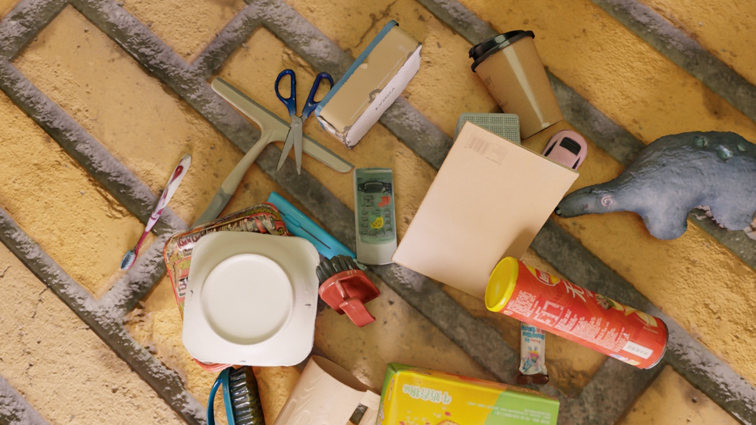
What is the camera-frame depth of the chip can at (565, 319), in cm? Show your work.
Edge pixels: (488, 279), (665, 347)
Physical size across the view ≈ 23.7 cm
Size in pixels = √((665 − 488)² + (347 − 279)²) = 190 px
Focal length ≈ 540 px
Depth = focal length × physical size / size in pixels = 540 × 23.7 / 190 = 67.4 cm
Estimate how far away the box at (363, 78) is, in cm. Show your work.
Edge pixels: (412, 36), (328, 133)
Physical size across the view ≈ 17.6 cm
Size in pixels = √((412 − 328)² + (133 − 36)²) = 128 px
Depth = focal length × physical size / size in pixels = 540 × 17.6 / 128 = 74.2 cm
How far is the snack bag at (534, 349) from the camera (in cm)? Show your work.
Edge pixels: (533, 325), (532, 384)
Physical size across the view ≈ 7.7 cm
Size in pixels = √((533 − 532)² + (384 − 325)²) = 59 px
Depth = focal length × physical size / size in pixels = 540 × 7.7 / 59 = 70.5 cm
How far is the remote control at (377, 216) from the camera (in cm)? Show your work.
Edge pixels: (374, 168), (377, 265)
Physical size across the view ≈ 13.4 cm
Size in pixels = √((377 − 374)² + (265 − 168)²) = 97 px
Depth = focal length × physical size / size in pixels = 540 × 13.4 / 97 = 74.6 cm
